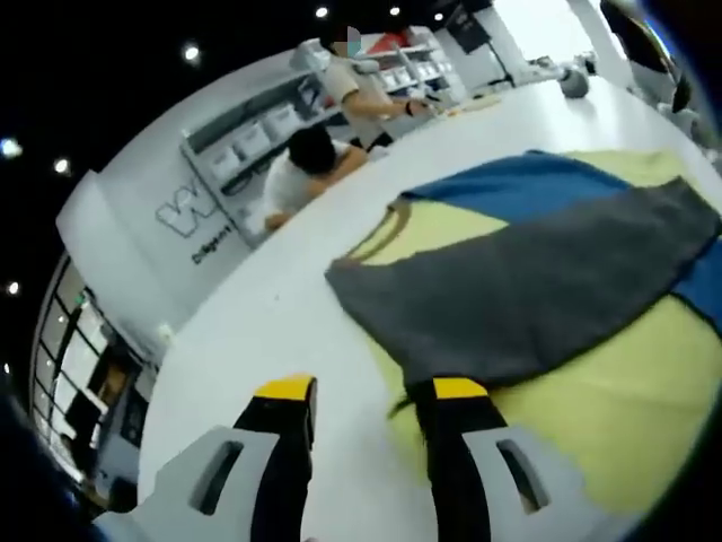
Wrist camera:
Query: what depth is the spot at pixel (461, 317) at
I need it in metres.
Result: 0.14 metres.
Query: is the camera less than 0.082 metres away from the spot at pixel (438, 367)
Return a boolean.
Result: False
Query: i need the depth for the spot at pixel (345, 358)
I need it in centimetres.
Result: 18 centimetres.
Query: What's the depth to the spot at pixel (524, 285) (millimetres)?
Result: 133 millimetres.
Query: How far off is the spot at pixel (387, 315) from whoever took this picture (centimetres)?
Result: 18 centimetres.
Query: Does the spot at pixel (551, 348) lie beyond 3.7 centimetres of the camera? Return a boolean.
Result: True
